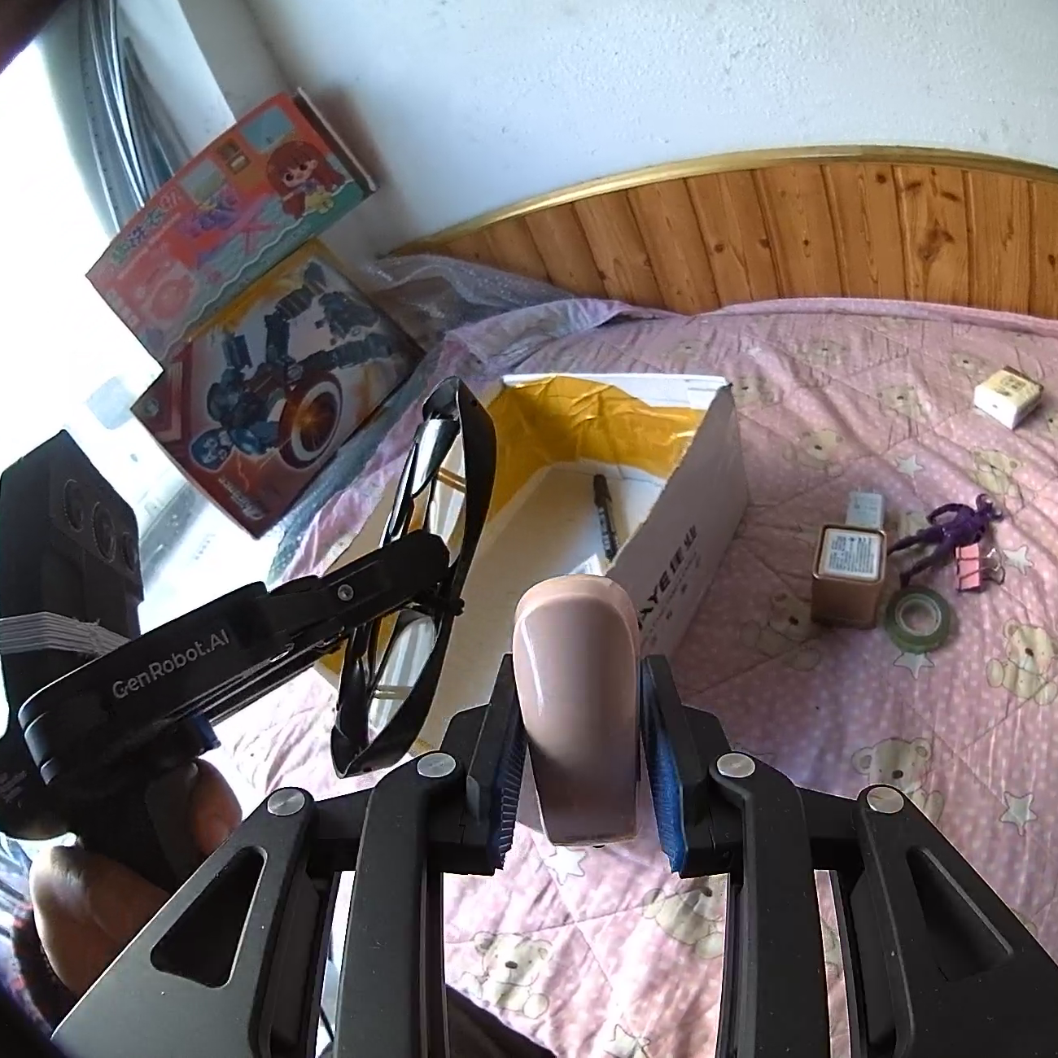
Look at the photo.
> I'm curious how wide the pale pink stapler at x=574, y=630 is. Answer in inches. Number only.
0.9
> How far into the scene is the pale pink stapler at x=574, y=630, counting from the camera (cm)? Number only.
9.2
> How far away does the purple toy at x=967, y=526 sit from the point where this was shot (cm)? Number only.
29.5
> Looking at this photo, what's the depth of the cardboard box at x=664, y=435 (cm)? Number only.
40.4
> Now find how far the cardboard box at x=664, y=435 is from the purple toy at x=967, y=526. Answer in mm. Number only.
258
